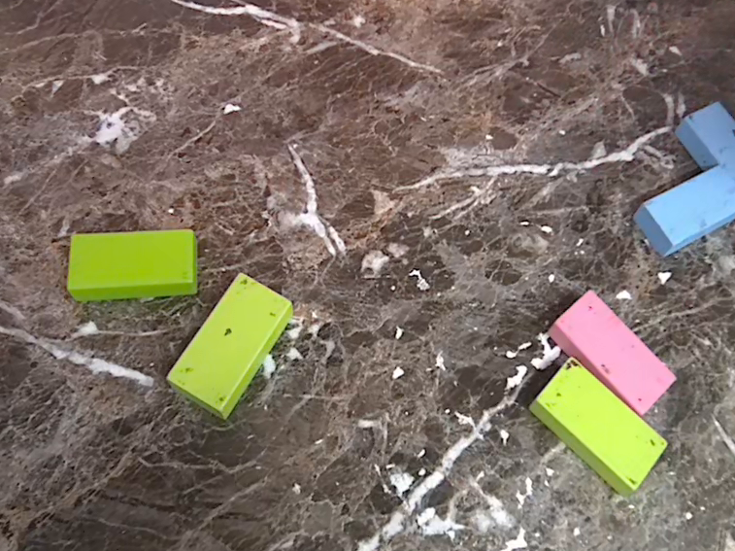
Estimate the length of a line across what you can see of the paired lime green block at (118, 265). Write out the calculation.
Physical size ~ 6.0 cm
Edge pixels: (69, 267), (196, 263)
Apparent size = sqrt((196 - 69)**2 + (267 - 263)**2) = 127 px
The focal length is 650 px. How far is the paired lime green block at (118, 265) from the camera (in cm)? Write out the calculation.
Distance = focal length * physical size / apparent size = 650 * 6.0 / 127 = 30.7 cm
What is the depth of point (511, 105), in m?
0.402
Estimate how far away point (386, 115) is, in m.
0.387
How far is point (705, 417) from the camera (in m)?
0.340
